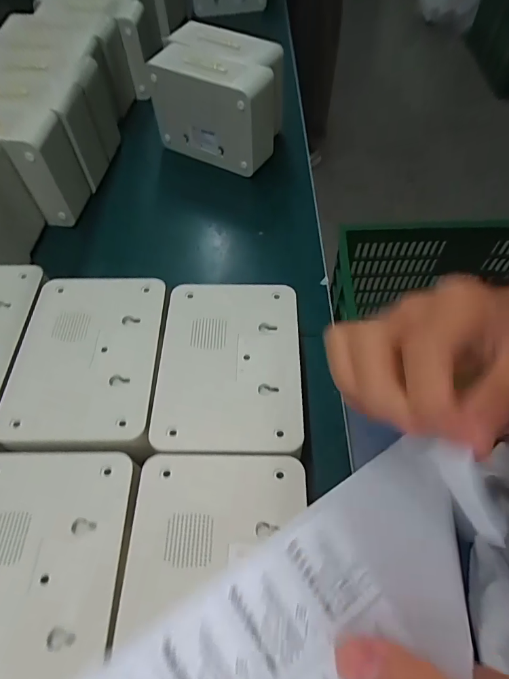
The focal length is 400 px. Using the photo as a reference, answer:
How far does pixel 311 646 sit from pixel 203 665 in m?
0.044

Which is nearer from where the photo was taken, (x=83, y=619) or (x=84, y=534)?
(x=83, y=619)

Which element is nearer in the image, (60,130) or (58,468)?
(58,468)

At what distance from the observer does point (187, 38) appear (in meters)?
0.461

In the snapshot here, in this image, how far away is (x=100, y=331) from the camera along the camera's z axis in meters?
0.306

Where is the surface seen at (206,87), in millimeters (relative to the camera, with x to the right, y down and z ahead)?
(-50, -263, 419)

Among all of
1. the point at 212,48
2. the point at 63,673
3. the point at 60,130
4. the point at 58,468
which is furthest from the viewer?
the point at 212,48

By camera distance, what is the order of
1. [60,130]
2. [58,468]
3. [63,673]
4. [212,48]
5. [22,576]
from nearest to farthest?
[63,673], [22,576], [58,468], [60,130], [212,48]

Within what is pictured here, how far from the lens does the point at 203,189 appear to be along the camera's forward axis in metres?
0.511

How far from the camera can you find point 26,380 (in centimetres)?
28.6

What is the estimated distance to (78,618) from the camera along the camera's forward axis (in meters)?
0.210

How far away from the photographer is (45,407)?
27.6 centimetres

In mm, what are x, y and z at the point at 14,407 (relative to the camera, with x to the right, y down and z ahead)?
(-165, 47, 275)

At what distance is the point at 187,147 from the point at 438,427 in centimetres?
45.9

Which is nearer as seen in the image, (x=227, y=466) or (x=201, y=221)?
(x=227, y=466)

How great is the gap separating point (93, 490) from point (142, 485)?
0.096 feet

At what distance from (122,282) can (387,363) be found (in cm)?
23.7

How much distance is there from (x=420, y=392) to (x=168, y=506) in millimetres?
162

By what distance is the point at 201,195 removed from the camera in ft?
1.688

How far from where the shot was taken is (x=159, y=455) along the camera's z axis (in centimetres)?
25.8

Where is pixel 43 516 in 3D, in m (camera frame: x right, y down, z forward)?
(-0.125, 0.105, 0.237)

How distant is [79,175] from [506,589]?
583 mm

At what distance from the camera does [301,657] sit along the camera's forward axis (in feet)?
0.522
